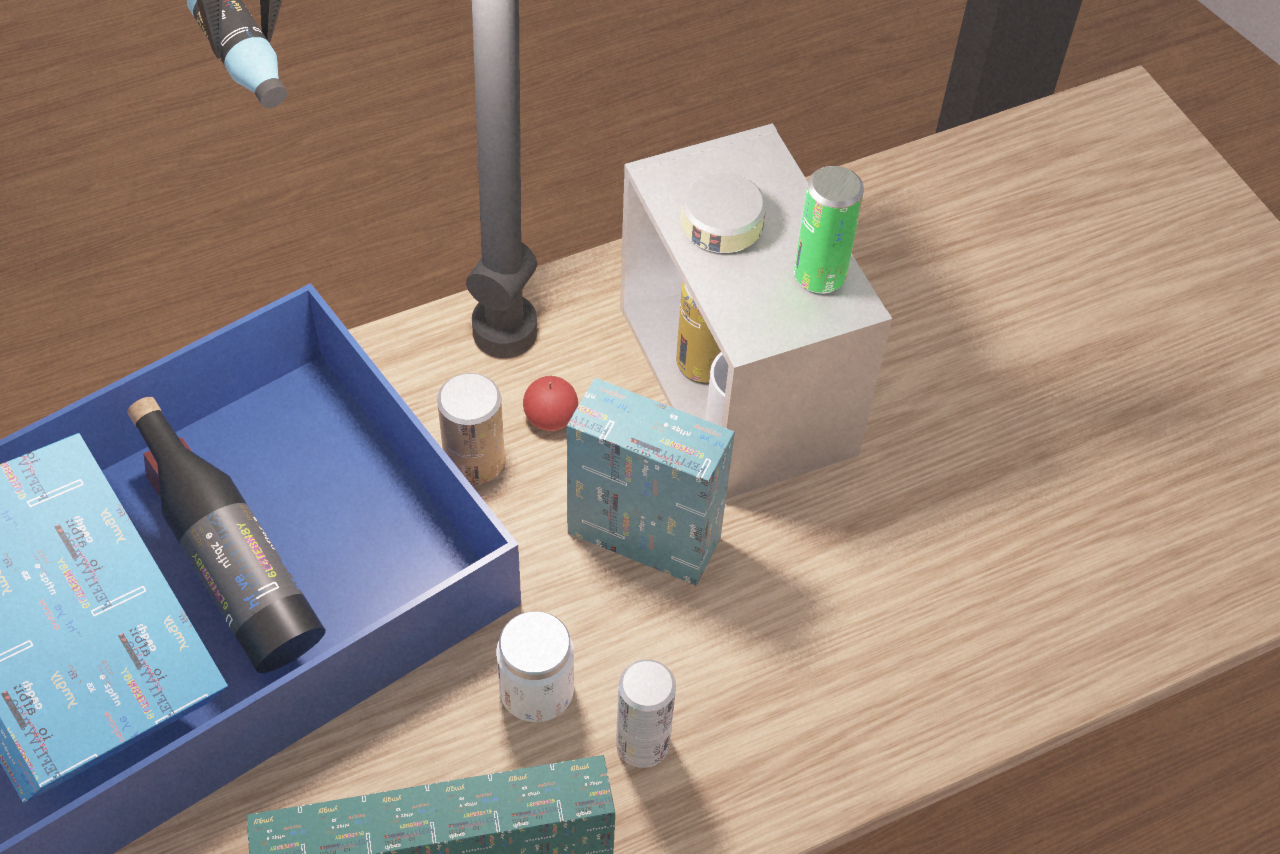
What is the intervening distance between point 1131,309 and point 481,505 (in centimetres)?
83.1

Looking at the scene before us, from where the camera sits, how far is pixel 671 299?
2.01 metres

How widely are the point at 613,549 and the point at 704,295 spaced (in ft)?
0.96

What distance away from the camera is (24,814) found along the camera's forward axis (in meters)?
1.64

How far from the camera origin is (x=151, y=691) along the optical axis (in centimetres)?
159.2

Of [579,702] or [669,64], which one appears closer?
[579,702]

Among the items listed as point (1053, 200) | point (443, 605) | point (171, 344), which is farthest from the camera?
point (171, 344)

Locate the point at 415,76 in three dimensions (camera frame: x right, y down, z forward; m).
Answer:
(-0.434, -0.677, 3.344)

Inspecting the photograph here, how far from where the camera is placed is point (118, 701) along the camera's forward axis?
1572 mm

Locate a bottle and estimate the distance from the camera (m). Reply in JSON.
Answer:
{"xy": [228, 549], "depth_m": 1.670}

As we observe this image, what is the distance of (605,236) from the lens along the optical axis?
3.13m

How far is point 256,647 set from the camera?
64.93 inches

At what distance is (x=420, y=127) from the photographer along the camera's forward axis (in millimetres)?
3267

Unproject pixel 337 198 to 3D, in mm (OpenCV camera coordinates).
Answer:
(-552, -417, 3158)

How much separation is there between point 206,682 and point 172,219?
5.486ft

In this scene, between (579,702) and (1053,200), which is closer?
(579,702)

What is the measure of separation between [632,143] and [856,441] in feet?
4.95

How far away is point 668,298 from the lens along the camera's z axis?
6.588 ft
